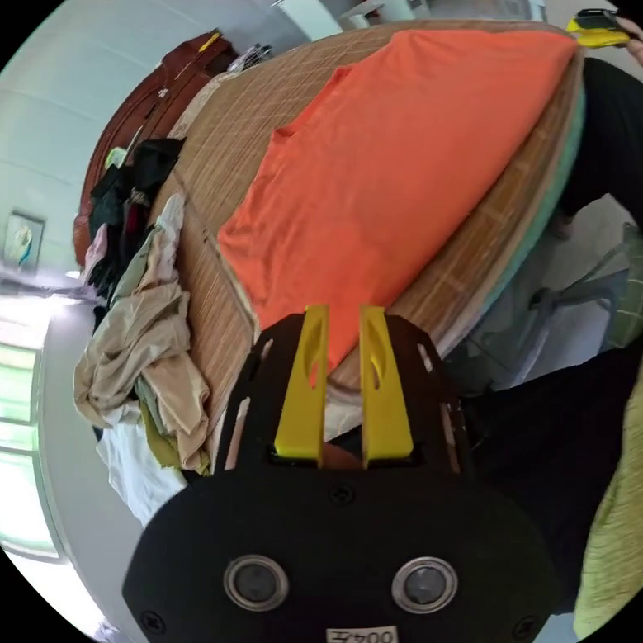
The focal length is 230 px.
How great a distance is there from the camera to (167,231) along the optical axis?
0.698m

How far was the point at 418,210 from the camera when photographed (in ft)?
0.714

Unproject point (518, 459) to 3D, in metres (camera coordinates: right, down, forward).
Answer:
(0.168, 0.123, 0.135)

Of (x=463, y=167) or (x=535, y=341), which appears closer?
(x=463, y=167)

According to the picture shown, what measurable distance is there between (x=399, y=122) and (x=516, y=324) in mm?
792

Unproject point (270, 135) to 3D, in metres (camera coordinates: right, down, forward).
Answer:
(-0.152, -0.507, 0.514)

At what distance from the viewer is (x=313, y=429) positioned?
0.222 ft

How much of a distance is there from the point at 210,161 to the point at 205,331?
0.728 m

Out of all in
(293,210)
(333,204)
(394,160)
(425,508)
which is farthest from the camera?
(293,210)

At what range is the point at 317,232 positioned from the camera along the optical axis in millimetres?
315

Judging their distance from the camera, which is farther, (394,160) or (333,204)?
(333,204)

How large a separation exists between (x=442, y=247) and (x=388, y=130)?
0.736ft

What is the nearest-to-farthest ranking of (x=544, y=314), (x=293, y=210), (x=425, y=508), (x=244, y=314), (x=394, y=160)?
(x=425, y=508) < (x=394, y=160) < (x=293, y=210) < (x=244, y=314) < (x=544, y=314)

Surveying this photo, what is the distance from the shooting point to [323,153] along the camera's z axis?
0.352m

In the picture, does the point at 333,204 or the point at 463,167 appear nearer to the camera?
the point at 463,167

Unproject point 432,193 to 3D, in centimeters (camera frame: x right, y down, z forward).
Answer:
(11.8, -13.7, 20.9)

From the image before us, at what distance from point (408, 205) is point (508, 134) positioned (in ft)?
0.490

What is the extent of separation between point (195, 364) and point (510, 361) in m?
1.013

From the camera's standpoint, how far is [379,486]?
0.158 feet

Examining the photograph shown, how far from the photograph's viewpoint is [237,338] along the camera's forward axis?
0.427 meters

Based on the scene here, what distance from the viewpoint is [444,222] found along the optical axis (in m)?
0.198

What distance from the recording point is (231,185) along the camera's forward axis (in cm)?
57.1

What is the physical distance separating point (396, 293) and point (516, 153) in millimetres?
217
